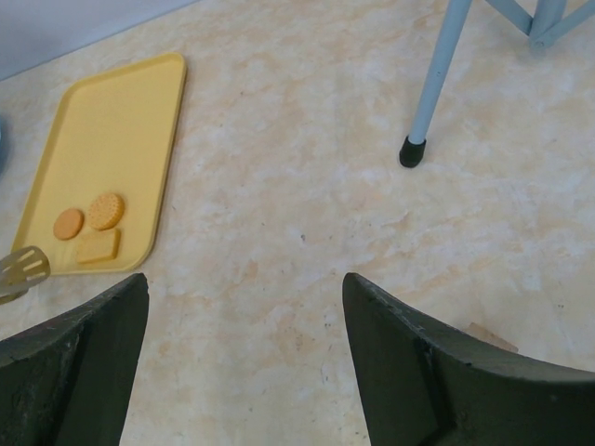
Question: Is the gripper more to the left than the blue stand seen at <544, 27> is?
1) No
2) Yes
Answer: 2

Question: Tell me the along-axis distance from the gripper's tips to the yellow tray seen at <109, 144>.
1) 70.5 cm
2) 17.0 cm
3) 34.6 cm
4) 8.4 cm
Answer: 3

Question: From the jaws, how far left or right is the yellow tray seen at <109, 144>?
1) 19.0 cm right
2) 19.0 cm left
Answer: 2

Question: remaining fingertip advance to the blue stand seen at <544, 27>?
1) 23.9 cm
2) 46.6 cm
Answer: 1

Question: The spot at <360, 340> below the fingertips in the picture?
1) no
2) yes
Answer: 2

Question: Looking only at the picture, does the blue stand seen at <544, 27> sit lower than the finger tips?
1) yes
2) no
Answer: 2

